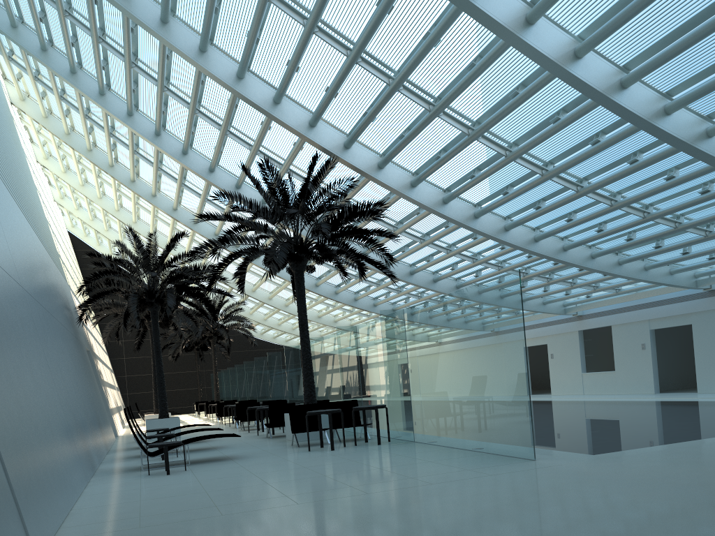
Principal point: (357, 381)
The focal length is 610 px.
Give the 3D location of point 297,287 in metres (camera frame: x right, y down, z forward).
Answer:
(-1.48, -2.30, 14.88)

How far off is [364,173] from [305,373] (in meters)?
5.15

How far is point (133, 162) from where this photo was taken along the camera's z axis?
22.6 metres

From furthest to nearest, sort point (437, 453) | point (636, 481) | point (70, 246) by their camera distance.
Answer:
point (70, 246), point (437, 453), point (636, 481)

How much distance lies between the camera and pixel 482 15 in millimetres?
9090

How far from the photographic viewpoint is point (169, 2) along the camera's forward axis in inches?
503

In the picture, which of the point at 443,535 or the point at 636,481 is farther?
the point at 636,481

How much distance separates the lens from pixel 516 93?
36.4 feet

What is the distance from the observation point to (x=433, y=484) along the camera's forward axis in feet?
23.6

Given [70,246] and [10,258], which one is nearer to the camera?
[10,258]

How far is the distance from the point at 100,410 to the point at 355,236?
902cm

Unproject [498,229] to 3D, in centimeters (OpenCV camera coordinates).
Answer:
(376, -402, 1617)

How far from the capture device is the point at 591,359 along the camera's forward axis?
26843 millimetres

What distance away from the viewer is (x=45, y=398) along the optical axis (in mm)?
8261

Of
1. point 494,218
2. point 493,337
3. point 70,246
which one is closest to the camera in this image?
point 493,337

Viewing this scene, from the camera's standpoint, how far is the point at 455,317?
10143mm

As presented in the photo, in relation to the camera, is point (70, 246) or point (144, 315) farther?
point (70, 246)

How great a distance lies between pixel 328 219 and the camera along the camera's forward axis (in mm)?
14745

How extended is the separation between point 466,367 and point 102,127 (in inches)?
716

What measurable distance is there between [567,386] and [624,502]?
2121 cm

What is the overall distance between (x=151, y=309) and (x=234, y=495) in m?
13.0

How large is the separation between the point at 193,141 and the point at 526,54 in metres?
12.7

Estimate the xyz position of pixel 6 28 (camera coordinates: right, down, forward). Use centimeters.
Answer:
(-1029, -1033, 1785)
